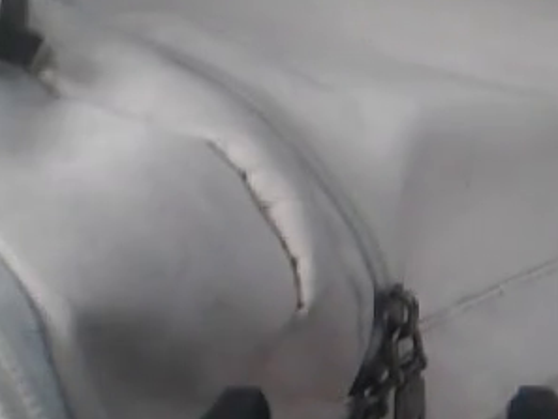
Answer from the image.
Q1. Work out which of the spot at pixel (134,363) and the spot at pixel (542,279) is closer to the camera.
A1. The spot at pixel (134,363)

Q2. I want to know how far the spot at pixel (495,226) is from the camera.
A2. 26.4 centimeters

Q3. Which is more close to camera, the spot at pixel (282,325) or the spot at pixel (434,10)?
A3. The spot at pixel (282,325)

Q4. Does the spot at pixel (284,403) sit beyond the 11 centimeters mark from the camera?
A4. Yep

